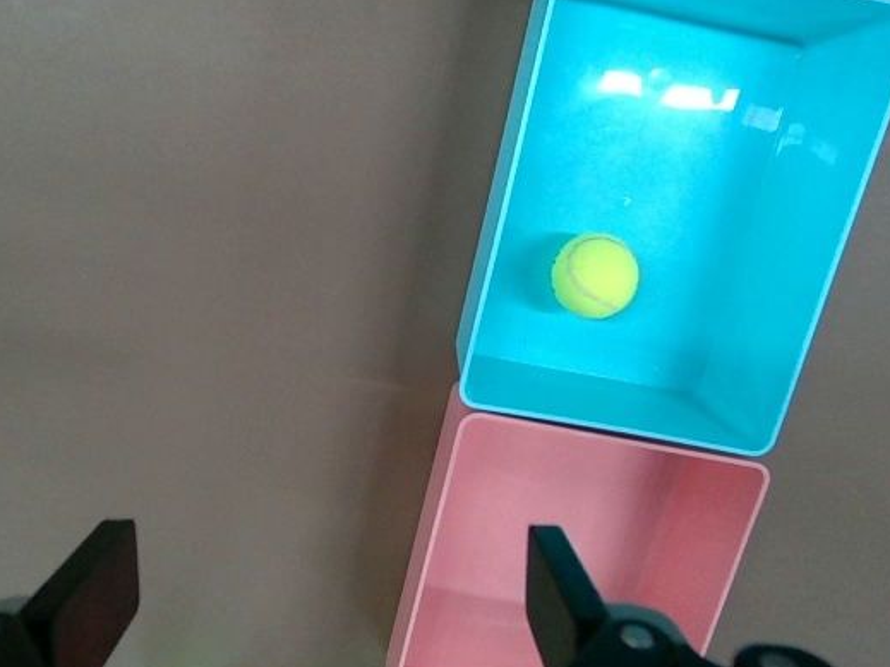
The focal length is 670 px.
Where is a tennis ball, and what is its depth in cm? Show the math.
Position in the image: (595, 273)
Edges: (553, 276), (638, 276)
Span in pixels = 638 - 553 = 85 px
Real span ~ 6.3 cm
Distance from the camera = focal length * real span / span in pixels = 670 * 6.3 / 85 = 49.7 cm
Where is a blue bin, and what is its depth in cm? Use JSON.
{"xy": [703, 102], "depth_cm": 52.8}
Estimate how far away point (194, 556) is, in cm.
61.0
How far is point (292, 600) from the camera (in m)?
0.623
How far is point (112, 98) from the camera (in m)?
0.518
